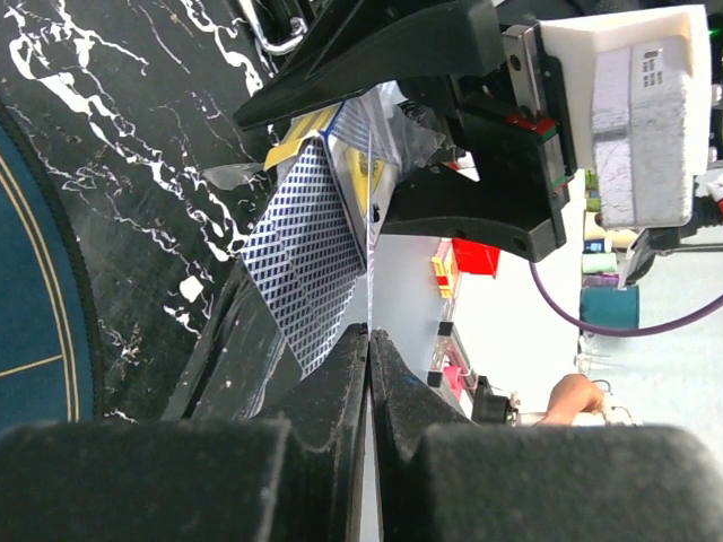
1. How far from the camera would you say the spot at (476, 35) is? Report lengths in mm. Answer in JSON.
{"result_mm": 146}
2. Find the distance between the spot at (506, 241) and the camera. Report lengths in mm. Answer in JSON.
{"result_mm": 215}
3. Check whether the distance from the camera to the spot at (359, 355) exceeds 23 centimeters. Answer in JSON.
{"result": false}
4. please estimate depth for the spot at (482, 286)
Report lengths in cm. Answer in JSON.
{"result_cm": 119}
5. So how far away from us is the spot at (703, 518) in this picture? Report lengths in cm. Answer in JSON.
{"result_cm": 3}
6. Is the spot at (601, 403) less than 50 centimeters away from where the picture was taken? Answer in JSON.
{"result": false}
